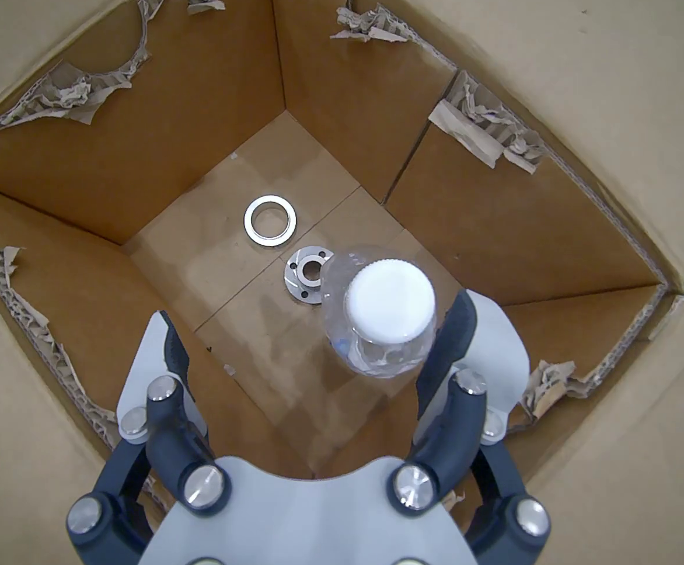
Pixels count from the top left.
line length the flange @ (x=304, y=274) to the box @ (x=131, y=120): 18 centimetres
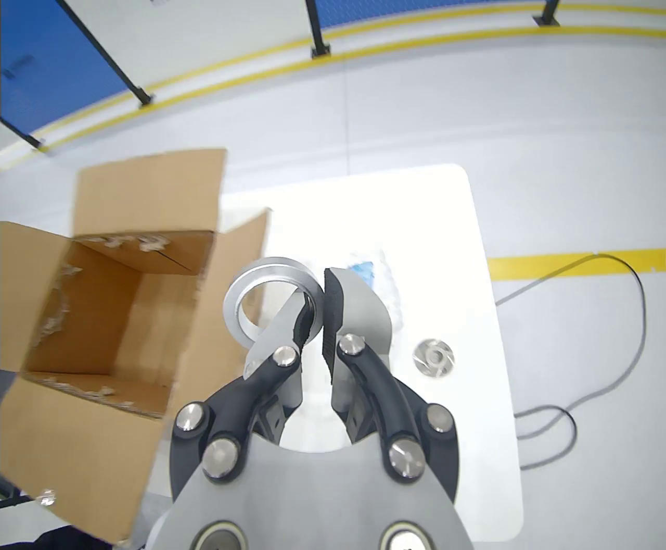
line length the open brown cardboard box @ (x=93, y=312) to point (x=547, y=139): 175 centimetres
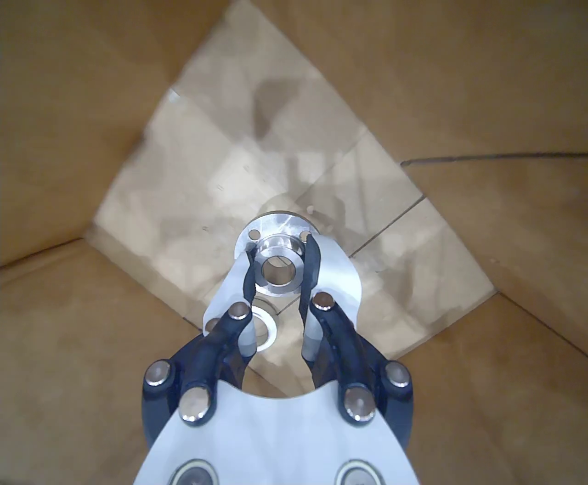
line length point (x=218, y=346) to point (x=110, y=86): 15 centimetres
